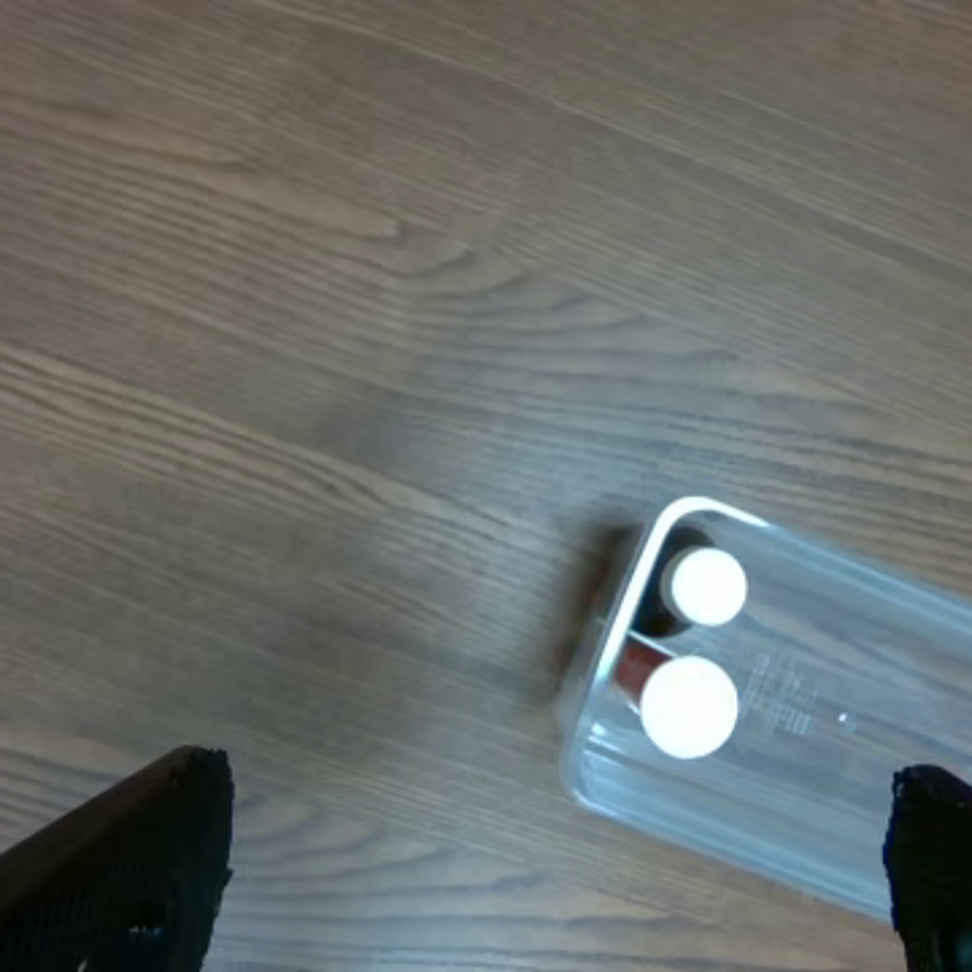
Give your best guess for how wide the white round cap seen at 689,703 is. A rough figure will do.

Probably around 34 mm.

How much distance separates the camera from the white round cap seen at 689,703? A rough figure will do.

Estimated at 302 mm.

